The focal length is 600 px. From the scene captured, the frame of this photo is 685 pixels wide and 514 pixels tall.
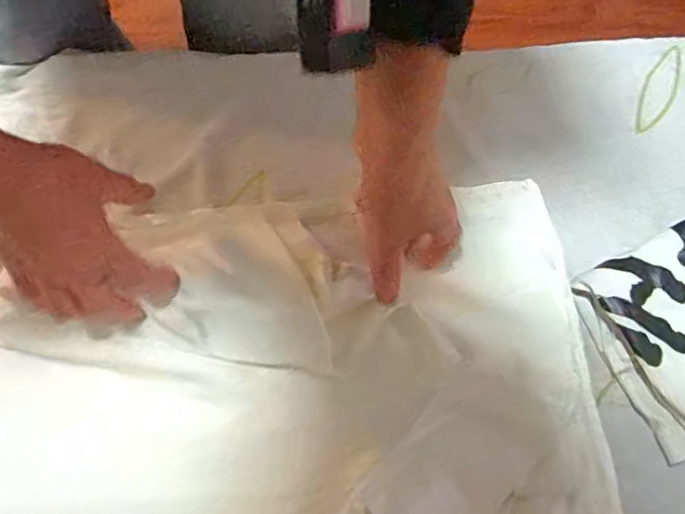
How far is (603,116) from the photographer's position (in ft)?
1.513

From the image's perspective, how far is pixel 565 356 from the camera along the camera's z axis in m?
0.390

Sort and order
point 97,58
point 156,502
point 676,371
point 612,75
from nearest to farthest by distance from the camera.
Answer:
point 676,371 < point 156,502 < point 612,75 < point 97,58

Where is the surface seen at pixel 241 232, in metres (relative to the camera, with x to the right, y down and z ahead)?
(-0.071, -0.019, 0.439)

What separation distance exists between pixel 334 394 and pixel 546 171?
23.5cm

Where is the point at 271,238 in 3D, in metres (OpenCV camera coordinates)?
(-0.049, -0.015, 0.433)

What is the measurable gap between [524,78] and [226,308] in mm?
306

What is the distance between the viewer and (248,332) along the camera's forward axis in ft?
1.317

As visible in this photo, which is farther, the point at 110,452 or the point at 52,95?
the point at 52,95

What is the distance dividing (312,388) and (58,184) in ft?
0.625

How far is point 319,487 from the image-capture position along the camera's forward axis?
378 mm

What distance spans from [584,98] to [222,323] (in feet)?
1.097

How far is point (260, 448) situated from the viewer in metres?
0.398

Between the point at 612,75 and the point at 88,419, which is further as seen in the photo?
the point at 612,75

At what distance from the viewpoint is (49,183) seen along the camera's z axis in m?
0.341

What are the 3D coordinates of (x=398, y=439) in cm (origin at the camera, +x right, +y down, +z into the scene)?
(3.6, 11.1, 37.7)

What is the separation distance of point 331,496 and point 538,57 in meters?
0.377

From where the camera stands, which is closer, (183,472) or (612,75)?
(183,472)

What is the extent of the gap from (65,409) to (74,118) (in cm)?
24.0

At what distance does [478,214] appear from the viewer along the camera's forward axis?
43.5cm

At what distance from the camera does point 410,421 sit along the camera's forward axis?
38.0 centimetres

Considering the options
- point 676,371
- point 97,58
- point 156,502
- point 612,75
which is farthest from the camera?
point 97,58

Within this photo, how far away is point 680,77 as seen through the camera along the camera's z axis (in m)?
0.455
